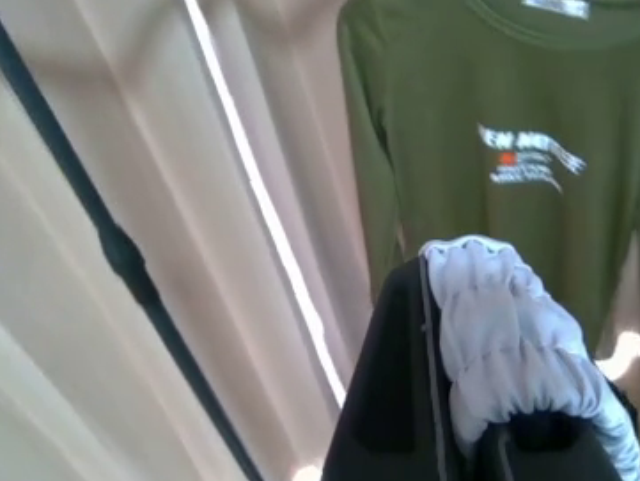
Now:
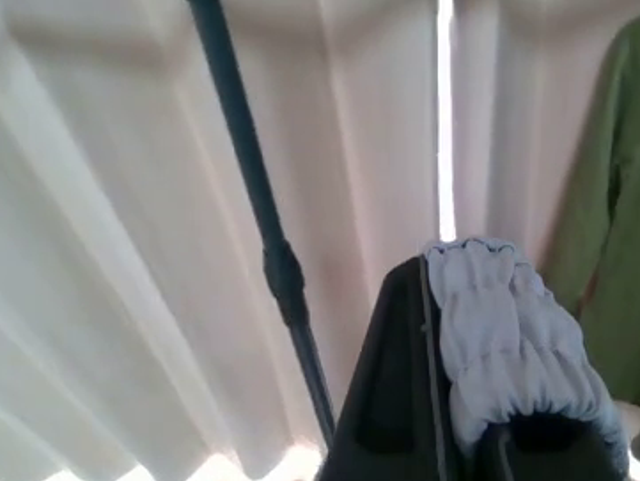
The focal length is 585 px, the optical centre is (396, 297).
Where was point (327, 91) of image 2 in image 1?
[128, 123]
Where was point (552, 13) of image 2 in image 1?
[289, 18]
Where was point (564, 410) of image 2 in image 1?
on the gripper
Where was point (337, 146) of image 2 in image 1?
[154, 171]
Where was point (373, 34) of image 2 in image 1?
[148, 60]
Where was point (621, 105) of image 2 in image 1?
[363, 70]
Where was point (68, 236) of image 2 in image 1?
out of view
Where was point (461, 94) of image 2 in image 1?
[236, 91]
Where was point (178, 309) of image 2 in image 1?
[50, 367]
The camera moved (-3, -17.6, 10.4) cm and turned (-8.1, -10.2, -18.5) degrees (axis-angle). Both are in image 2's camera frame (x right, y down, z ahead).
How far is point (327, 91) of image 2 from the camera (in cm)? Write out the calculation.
Match in image 1: (128, 123)
Lens distortion: small
Corrected for the turn = (128, 123) rotated by (8.1, 10.2, 18.5) degrees = (313, -20)
Shift in y = -20 − 91 = -111 px
Pixels from centre = -20 − 297 = -317 px
Depth = (focal length × move down − pixels from centre × move ahead) ÷ shift = (585 × (-17.6) − (-317) × 10.4) ÷ (-111) = (-10296 − (-3296.8)) ÷ (-111) = -6999.2 ÷ (-111) = 63.1 cm
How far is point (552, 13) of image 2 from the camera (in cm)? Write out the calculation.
Match in image 1: (289, 18)
Lens distortion: small
Corrected for the turn = (289, 18) rotated by (8.1, 10.2, 18.5) degrees = (503, -94)
Shift in y = -94 − 13 = -107 px
Pixels from centre = -94 − 297 = -391 px
Depth = (focal length × move down − pixels from centre × move ahead) ÷ shift = (585 × (-17.6) − (-391) × 10.4) ÷ (-107) = (-10296 − (-4066.4)) ÷ (-107) = -6229.6 ÷ (-107) = 58.2 cm
